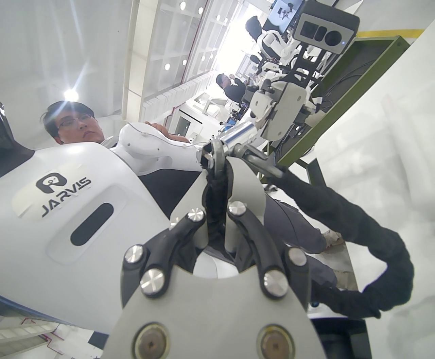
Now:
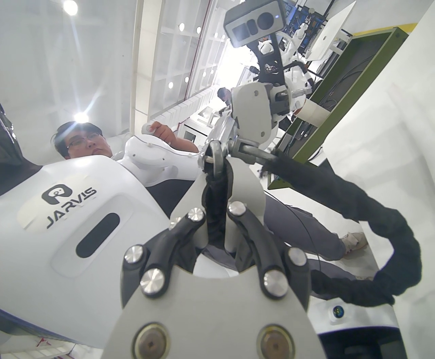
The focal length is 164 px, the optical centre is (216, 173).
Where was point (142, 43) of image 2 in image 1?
[139, 19]
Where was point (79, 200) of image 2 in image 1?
[73, 190]
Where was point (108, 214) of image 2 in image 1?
[102, 204]
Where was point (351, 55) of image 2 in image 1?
[351, 57]
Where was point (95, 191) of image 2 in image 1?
[89, 181]
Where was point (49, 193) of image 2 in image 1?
[44, 182]
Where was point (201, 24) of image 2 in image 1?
[204, 5]
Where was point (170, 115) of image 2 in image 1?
[164, 98]
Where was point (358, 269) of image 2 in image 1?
[336, 263]
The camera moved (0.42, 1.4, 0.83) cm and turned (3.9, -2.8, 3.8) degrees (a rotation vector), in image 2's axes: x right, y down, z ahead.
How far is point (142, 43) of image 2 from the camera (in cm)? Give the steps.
Same point in image 1: (139, 19)
Lens distortion: too large to triangulate
Depth by eye ≈ 367.5 cm
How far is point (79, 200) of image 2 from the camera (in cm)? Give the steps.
Same point in image 1: (73, 190)
Lens distortion: too large to triangulate
Depth by eye ≈ 21.6 cm
